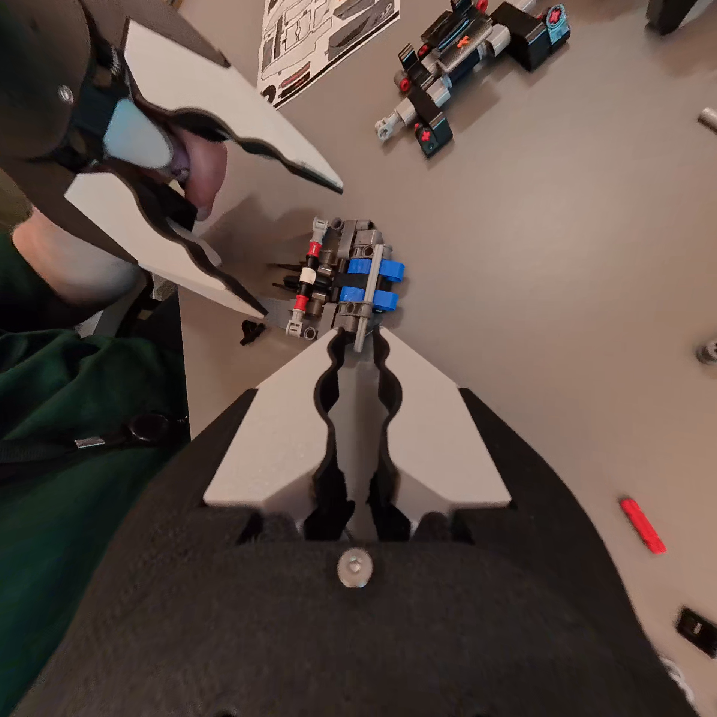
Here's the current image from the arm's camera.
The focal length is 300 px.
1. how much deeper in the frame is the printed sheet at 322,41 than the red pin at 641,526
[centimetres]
14.9 cm behind.
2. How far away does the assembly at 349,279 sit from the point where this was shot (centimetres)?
That's 16.4 cm.
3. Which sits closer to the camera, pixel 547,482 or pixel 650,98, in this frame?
Should be pixel 547,482.
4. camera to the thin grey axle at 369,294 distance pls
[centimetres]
I'd say 15.2 cm.
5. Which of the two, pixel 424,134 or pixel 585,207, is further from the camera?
Pixel 424,134 sits farther back.
